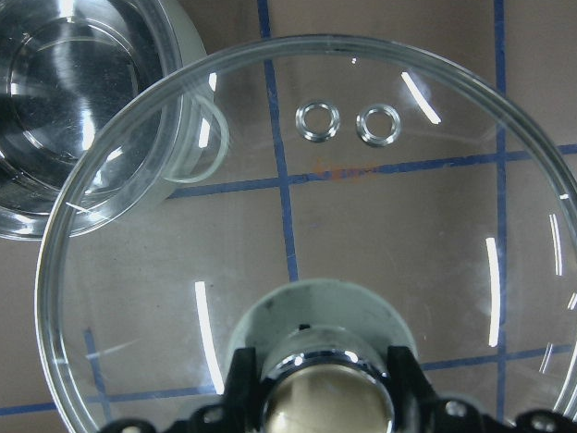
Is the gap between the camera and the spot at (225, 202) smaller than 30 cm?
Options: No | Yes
No
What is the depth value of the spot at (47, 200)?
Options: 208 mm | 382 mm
382 mm
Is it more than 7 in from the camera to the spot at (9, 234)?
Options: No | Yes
Yes
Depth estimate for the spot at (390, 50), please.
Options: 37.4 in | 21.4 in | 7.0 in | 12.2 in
7.0 in
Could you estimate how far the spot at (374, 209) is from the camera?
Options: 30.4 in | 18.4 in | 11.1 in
18.4 in
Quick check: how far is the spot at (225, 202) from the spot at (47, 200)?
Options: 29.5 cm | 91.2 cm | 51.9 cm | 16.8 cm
16.8 cm
